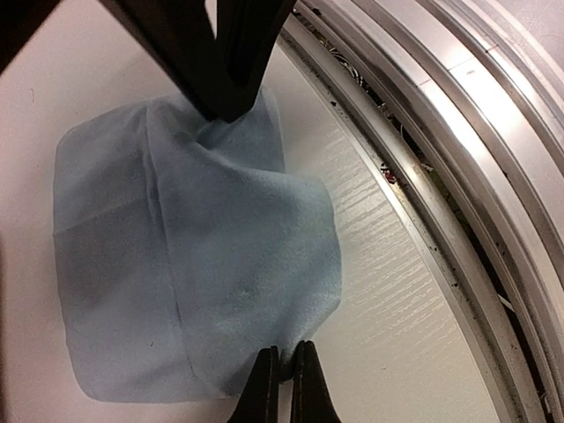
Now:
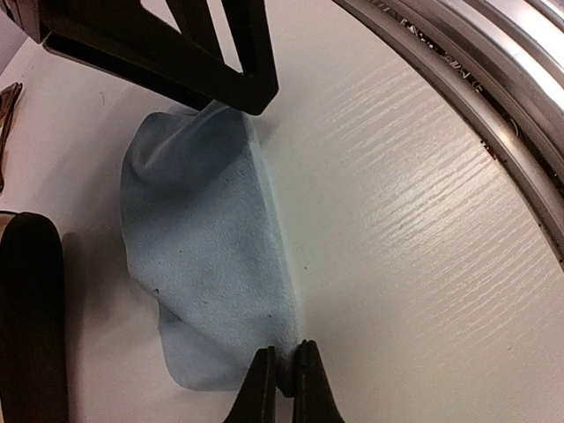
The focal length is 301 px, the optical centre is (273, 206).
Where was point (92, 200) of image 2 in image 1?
[16, 198]
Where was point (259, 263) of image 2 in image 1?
[150, 271]
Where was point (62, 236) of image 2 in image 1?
out of view
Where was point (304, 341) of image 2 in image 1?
on the gripper
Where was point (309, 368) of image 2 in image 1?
on the gripper
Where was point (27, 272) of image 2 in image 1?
out of view
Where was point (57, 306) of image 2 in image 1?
out of view
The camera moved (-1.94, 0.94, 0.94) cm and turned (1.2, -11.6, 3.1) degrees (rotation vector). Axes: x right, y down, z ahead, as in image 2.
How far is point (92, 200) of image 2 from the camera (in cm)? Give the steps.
Same point in image 1: (16, 198)
Lens distortion: too large to triangulate
Depth: about 15.4 cm
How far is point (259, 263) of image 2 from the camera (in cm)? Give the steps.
Same point in image 1: (150, 271)
Lens distortion: too large to triangulate
Depth: about 10.9 cm
